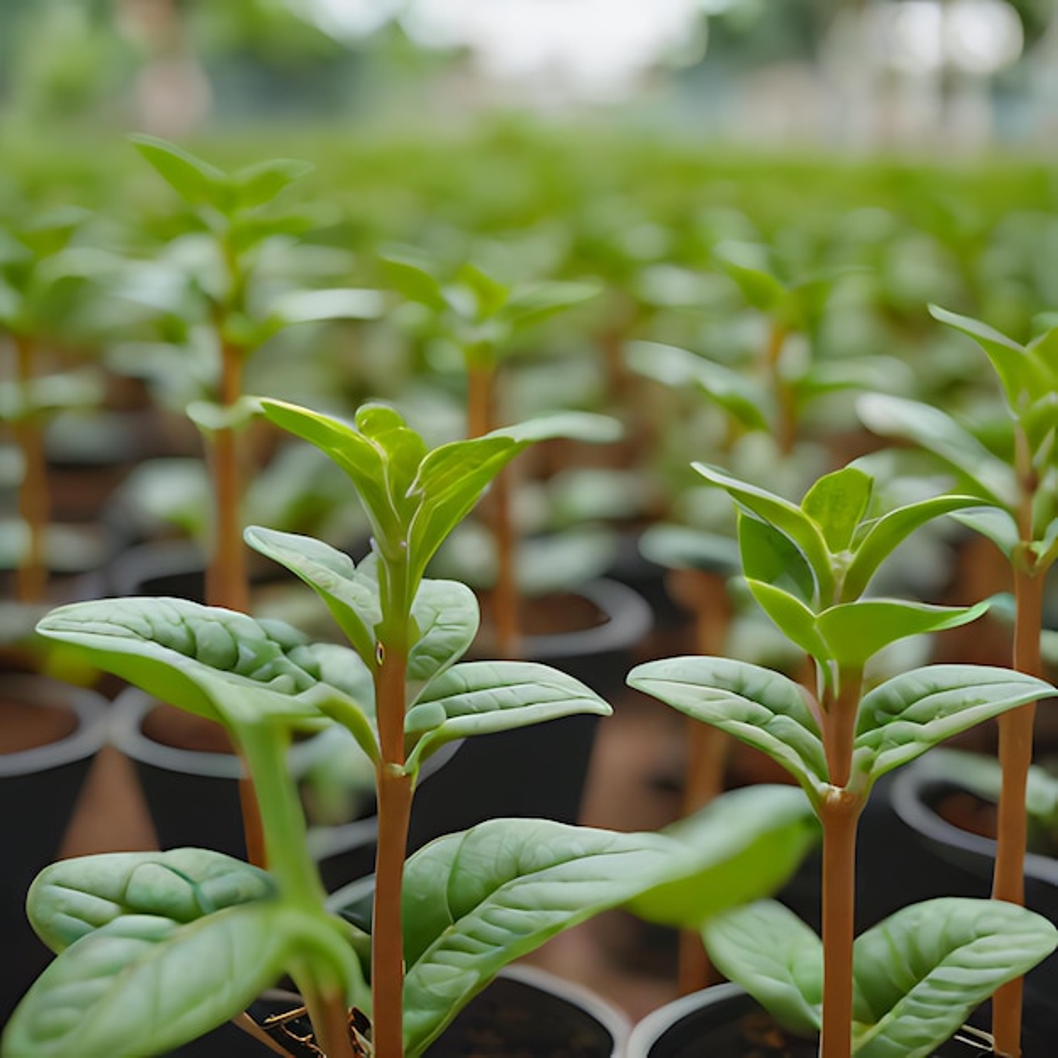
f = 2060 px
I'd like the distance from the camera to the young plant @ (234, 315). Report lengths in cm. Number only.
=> 69.1
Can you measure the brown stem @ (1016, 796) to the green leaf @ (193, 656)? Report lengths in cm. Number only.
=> 20.1
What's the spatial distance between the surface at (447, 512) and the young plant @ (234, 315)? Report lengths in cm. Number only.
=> 24.8
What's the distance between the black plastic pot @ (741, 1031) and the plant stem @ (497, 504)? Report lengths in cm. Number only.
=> 29.5
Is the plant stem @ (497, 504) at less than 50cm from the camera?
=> Nope.
